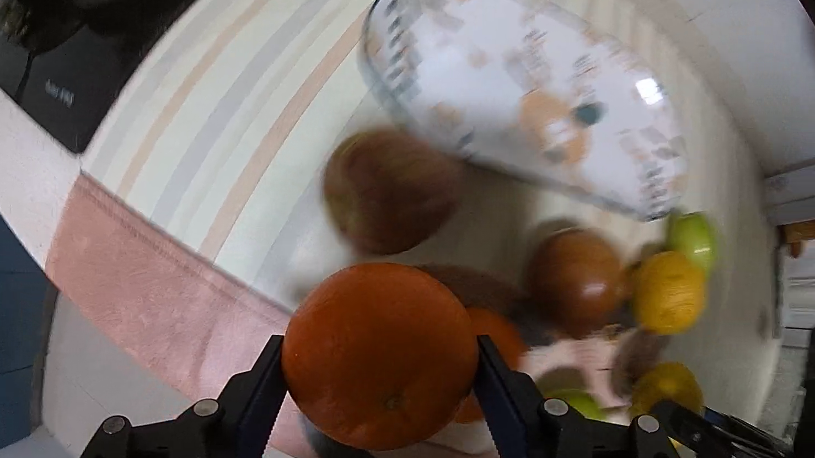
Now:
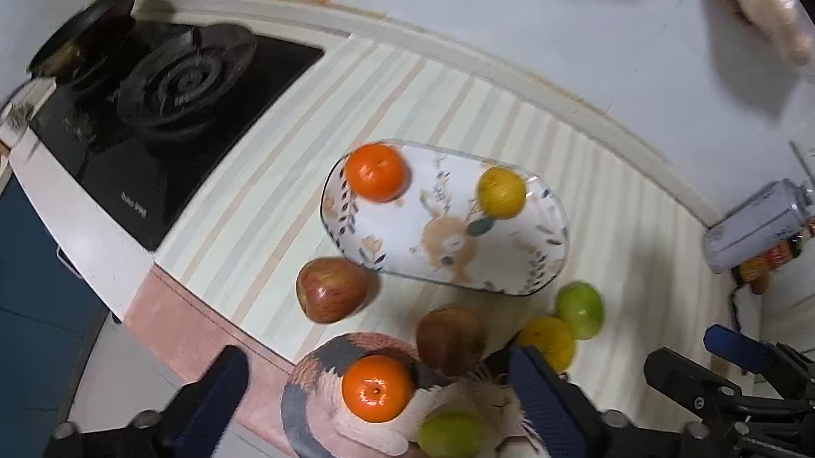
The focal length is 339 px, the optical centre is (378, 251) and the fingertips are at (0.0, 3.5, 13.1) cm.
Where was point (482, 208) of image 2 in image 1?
[588, 90]
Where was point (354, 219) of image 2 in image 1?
[417, 74]
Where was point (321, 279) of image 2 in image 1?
[388, 167]
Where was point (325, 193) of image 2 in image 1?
[367, 30]
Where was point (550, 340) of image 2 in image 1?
[692, 285]
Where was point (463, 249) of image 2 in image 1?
[572, 143]
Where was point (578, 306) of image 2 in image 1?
[699, 241]
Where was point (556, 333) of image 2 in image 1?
[695, 276]
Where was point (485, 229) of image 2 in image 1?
[594, 119]
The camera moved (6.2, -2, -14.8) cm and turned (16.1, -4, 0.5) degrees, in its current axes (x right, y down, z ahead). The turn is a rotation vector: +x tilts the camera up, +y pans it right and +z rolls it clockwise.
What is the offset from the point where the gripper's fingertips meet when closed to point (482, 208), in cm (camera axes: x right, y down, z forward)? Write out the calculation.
Same point in image 1: (588, 90)
Lens distortion: too large to triangulate
Depth ≈ 35.2 cm
Right of the camera ≈ 11.2 cm
Down from the camera ≈ -4.6 cm
From the fingertips = (right, down, depth) − fingertips = (11.2, -4.6, 35.2) − (0.0, 3.5, 13.1) = (11.2, -8.1, 22.1) cm
Between the fingers? no
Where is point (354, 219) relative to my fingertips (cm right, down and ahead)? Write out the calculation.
Same point in image 1: (417, 74)
Lens distortion: noticeable, but triangulation still works here
Corrected for the turn = (417, 74) rotated by (-16.1, 4, -0.5) degrees = (435, 181)
Parallax in x = 435 − 354 = 81 px
Pixels from centre = 435 − 378 = 57 px
Depth = (focal length × move right − pixels from centre × move ahead) / parallax = (339 × 6.2 − 57 × (-14.8)) / 81 = (2101.8 − (-843.6)) / 81 = 2945.4 / 81 = 36.4 cm
Right of the camera = (x − centre x) × depth / focal length = (354 − 378) × 36.4 / 339 = -2.6 cm
Down from the camera = (y − centre y) × depth / focal length = (219 − 251) × 36.4 / 339 = -3.4 cm
From the fingertips = (right, down, depth) − fingertips = (-2.6, -3.4, 36.4) − (0.0, 3.5, 13.1) = (-2.6, -6.9, 23.3) cm
Between the fingers? no
